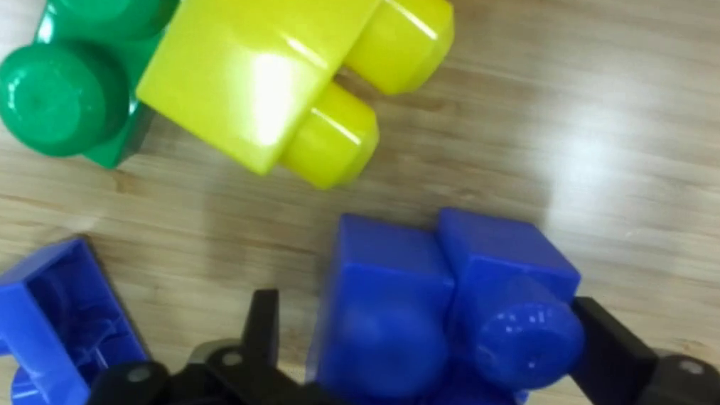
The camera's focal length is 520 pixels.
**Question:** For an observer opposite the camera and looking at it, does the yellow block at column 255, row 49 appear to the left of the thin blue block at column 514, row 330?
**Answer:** no

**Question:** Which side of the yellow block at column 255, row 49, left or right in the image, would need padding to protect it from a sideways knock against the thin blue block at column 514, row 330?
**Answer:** right

